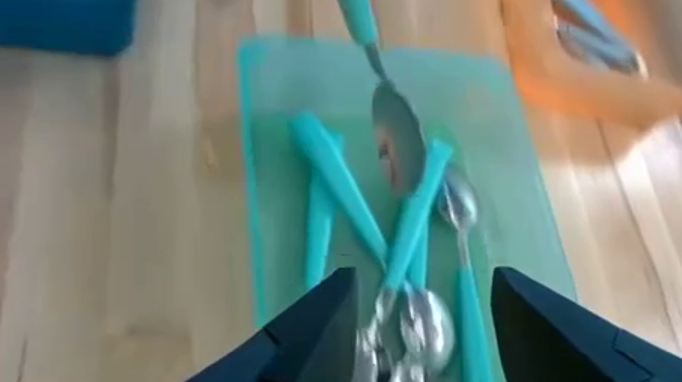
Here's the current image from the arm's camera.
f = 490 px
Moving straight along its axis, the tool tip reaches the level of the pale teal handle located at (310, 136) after 21.8 cm.
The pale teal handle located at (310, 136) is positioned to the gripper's left.
